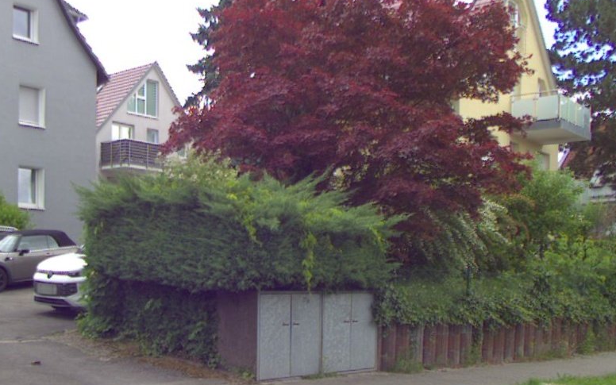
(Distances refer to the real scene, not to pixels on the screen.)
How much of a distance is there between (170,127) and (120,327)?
14.6 feet

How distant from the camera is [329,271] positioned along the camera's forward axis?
11360 mm

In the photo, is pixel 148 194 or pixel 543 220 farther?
pixel 543 220

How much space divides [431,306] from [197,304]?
4.39 m

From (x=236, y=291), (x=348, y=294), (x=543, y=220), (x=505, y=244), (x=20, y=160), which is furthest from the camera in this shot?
(x=20, y=160)

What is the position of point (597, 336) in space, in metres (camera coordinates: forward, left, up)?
(18.47, -6.21, -3.09)

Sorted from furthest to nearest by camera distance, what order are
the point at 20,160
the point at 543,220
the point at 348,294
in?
the point at 20,160 > the point at 543,220 > the point at 348,294

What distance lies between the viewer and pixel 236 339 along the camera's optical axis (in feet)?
36.4

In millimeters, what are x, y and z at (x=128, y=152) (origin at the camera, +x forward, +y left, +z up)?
(39361, 9050, 2043)

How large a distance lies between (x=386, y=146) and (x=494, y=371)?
399cm

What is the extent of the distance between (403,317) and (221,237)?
3950 mm

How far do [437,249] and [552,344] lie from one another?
10.0 feet

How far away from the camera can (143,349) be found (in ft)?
38.9

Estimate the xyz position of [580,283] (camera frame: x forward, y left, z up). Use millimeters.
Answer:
(18375, -5789, -1971)

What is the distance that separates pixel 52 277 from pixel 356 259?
608 centimetres

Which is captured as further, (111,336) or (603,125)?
(603,125)

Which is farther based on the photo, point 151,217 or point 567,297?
point 567,297

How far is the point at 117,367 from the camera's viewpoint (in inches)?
418

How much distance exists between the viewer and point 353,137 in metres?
13.1

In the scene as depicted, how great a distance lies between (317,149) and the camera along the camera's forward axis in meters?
15.4

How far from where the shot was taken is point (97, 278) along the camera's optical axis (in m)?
12.7

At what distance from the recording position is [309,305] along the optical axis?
11584mm

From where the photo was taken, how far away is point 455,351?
1461 centimetres
